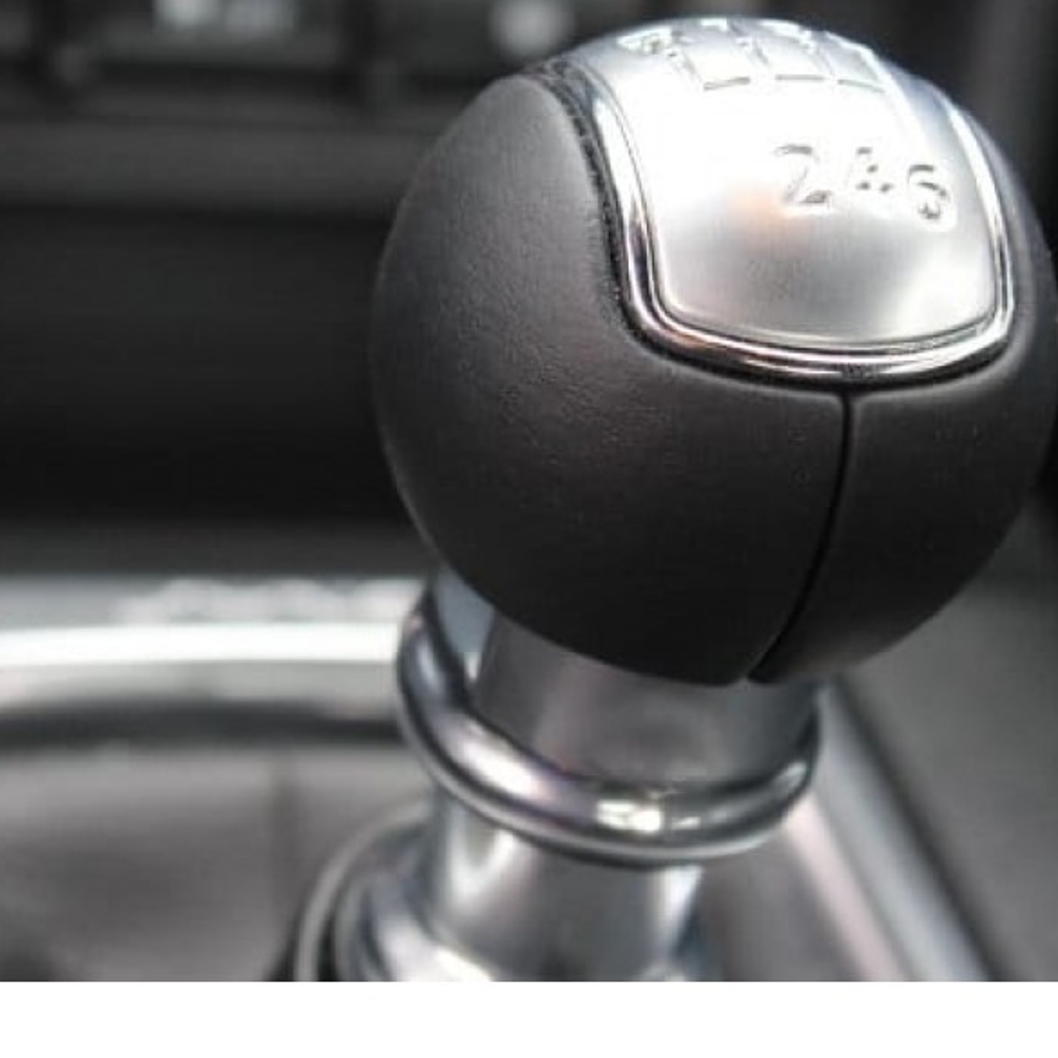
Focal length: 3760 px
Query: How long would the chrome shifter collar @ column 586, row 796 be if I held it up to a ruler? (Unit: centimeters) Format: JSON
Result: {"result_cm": 3.5}
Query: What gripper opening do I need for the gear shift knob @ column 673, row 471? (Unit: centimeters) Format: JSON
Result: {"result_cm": 5.0}
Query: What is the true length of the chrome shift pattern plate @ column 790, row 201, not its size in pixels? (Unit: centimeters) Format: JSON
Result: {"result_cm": 4.1}
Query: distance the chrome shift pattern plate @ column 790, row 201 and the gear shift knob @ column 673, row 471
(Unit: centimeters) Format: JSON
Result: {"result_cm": 2.3}
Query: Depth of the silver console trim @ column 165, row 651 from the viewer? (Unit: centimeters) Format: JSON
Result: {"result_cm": 43.3}
